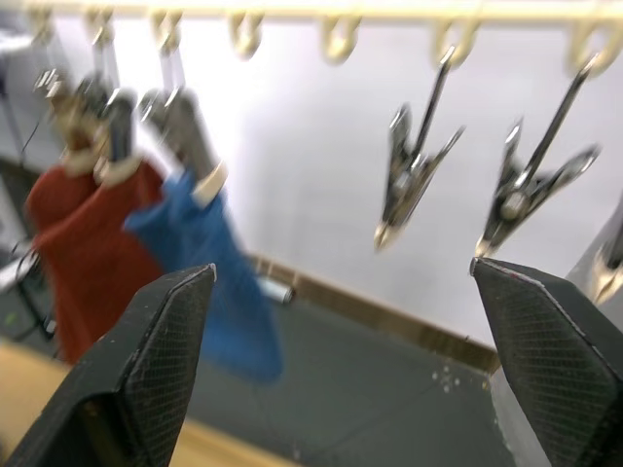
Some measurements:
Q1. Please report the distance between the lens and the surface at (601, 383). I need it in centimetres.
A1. Roughly 6.1 cm.

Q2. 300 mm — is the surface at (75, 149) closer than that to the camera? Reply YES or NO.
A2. YES.

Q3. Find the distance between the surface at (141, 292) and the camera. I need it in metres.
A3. Roughly 0.080 m.

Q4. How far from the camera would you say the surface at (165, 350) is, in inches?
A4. Roughly 2.8 in.

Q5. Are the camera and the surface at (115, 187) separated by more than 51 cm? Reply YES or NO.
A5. NO.

